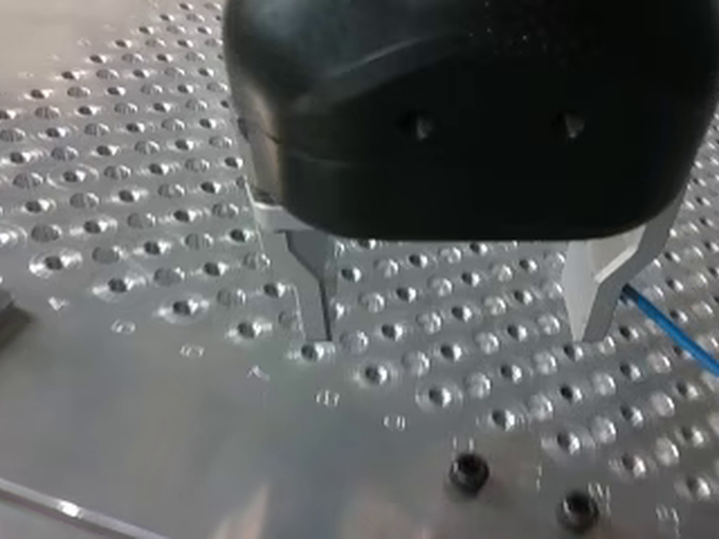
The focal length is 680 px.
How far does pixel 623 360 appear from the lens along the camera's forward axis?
22.8 centimetres

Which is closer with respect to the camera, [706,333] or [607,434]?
[607,434]

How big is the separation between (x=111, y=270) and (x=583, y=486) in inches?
5.95

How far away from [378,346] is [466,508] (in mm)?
57

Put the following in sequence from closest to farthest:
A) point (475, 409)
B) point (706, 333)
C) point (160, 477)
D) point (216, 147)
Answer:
point (160, 477), point (475, 409), point (706, 333), point (216, 147)

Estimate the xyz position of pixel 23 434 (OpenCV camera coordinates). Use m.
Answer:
(-0.078, 0.039, 0.165)

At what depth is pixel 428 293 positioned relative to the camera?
233mm

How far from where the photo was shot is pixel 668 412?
21.3 cm

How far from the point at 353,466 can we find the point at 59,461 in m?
0.069

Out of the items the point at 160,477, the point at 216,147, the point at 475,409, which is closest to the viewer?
the point at 160,477

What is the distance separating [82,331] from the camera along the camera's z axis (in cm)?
19.2

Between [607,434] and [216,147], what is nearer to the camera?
[607,434]

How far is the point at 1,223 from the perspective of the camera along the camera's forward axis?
0.711ft

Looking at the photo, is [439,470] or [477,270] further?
[477,270]

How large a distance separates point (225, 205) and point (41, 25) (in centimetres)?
14.5

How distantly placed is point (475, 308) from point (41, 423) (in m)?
0.134

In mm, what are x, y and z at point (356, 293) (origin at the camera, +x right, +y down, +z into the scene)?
(-1, 8, 226)

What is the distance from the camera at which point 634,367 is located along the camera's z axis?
22.6 centimetres

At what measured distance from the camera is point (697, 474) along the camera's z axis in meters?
0.196

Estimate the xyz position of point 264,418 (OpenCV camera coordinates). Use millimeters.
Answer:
(-25, 40, 181)

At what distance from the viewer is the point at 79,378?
180 mm

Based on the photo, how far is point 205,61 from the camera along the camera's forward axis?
0.326 metres

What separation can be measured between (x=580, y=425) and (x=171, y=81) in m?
0.221
